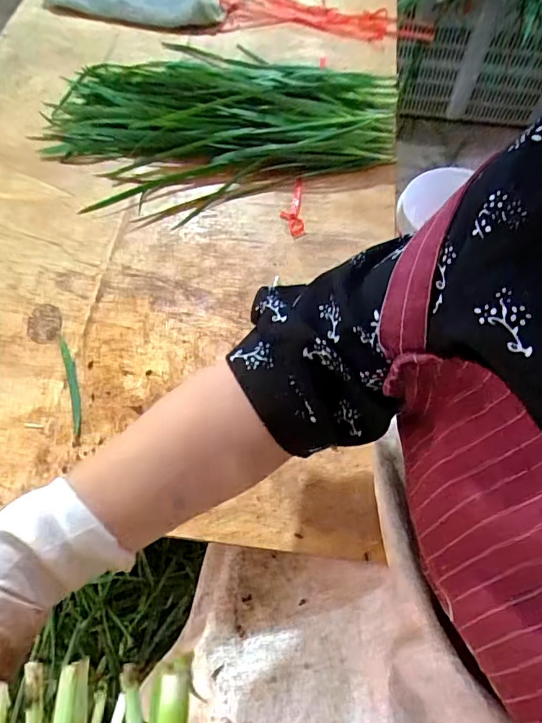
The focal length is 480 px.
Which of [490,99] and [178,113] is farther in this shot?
[490,99]

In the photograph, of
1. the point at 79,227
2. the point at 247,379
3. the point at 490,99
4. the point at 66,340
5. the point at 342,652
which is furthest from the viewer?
the point at 490,99

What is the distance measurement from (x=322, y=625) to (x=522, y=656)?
0.664 feet

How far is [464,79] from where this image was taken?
1455 mm

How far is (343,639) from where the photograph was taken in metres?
0.382

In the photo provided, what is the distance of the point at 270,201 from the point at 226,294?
0.145 meters

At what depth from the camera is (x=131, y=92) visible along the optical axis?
2.029 ft

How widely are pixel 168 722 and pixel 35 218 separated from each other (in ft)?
1.838

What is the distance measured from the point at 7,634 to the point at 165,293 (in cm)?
34.9

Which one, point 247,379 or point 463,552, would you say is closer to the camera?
point 463,552

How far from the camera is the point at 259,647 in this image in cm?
39.9

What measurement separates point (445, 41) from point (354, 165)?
1026 millimetres

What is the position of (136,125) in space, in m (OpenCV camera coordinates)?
(-0.170, -0.297, 0.608)

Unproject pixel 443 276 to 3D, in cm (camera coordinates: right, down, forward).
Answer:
(8.4, -4.1, 23.4)

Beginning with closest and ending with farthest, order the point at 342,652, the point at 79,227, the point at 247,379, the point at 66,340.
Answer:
the point at 247,379 < the point at 342,652 < the point at 66,340 < the point at 79,227

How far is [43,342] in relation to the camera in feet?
1.593

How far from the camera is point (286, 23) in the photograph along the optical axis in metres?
0.776

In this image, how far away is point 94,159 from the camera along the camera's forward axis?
61.1 cm

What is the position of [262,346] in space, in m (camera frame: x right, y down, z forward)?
(-0.005, -0.009, 0.295)

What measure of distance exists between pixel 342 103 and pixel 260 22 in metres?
0.328

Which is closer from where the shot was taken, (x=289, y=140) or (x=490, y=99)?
(x=289, y=140)

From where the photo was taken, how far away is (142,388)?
45.8 centimetres

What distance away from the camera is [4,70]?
2.385ft
